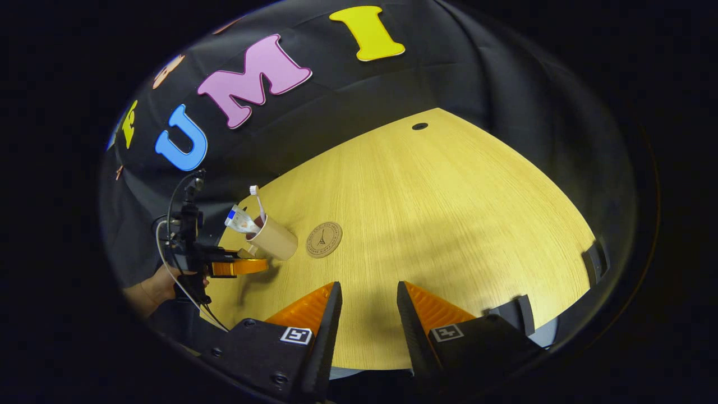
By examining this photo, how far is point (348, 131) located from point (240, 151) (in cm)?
45.1

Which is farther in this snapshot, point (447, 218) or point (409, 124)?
point (409, 124)

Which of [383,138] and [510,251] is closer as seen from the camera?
[510,251]

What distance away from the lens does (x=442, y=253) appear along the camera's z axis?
224 mm

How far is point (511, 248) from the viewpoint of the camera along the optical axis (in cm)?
17.2

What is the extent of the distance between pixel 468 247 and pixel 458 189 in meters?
0.122

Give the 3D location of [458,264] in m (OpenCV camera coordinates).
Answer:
(0.130, 0.086, 0.202)

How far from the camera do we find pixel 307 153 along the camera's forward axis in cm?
67.6

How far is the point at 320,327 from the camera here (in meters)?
0.081

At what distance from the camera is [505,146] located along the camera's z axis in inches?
11.08

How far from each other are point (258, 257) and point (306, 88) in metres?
0.605

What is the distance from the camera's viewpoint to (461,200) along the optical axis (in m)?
0.265

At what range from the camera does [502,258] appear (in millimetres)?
173

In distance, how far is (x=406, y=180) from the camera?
35.9 cm

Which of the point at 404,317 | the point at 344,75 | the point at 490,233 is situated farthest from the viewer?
the point at 344,75

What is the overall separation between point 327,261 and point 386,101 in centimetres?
58.7

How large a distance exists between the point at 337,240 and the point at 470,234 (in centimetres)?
22.9

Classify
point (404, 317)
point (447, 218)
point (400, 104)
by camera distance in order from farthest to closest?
point (400, 104), point (447, 218), point (404, 317)

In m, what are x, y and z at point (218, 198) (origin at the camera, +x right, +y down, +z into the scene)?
(-0.718, -0.047, 0.708)

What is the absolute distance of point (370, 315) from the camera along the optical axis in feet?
0.681

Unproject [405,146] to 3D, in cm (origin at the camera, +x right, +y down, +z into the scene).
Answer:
(12.2, -18.5, 45.2)

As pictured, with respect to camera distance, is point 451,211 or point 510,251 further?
point 451,211

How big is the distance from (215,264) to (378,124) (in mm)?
676
